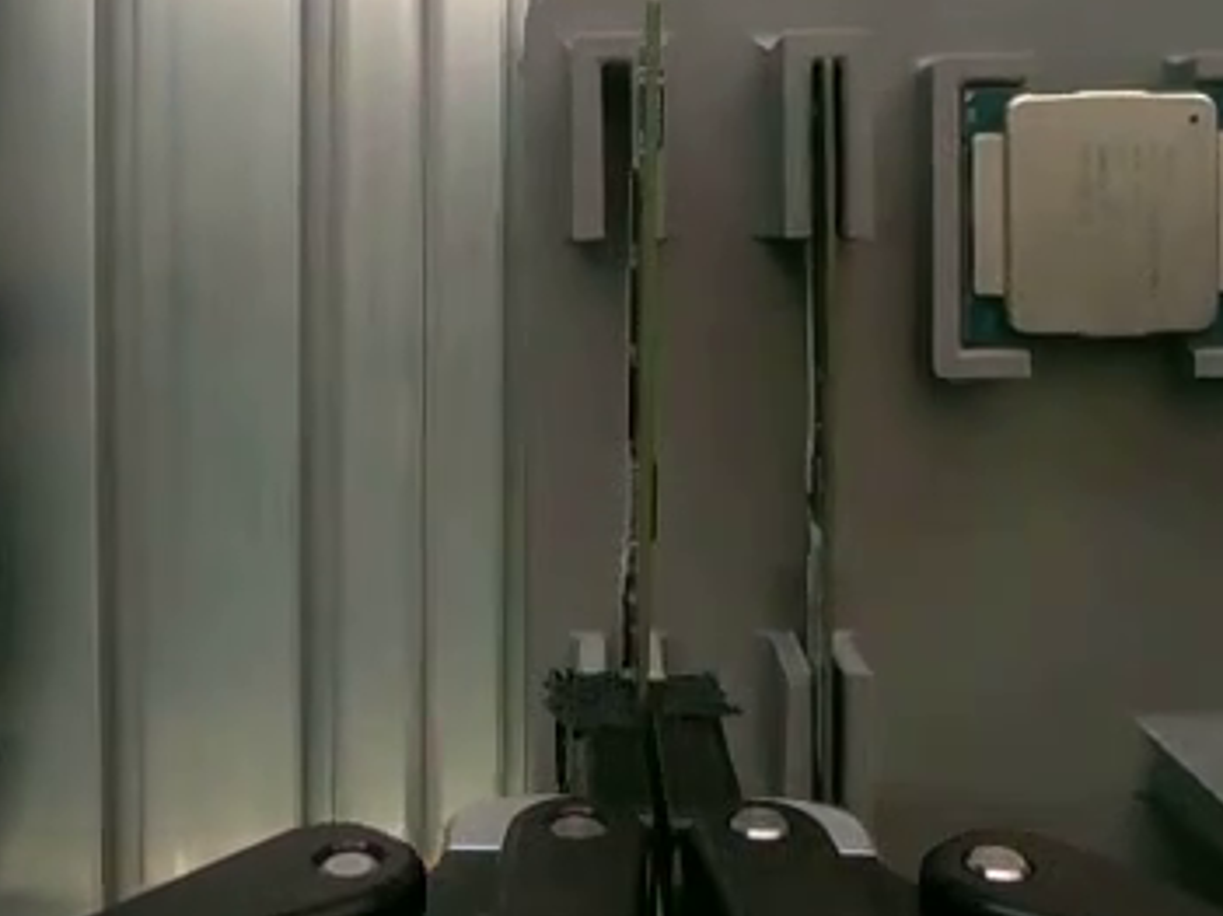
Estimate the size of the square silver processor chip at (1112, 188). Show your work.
Actual span: about 4.3 cm
Edges: (1112, 92), (1112, 333)
Span in pixels = 333 - 92 = 241 px
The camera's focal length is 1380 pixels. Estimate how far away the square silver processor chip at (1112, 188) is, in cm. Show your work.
Distance = focal length * actual span / span in pixels = 1380 * 4.3 / 241 = 24.6 cm
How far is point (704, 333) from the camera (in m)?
0.260
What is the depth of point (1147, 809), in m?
0.263
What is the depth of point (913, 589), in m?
0.261
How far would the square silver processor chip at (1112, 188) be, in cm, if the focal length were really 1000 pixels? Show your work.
Distance = focal length * actual span / span in pixels = 1000 * 4.3 / 241 = 17.8 cm
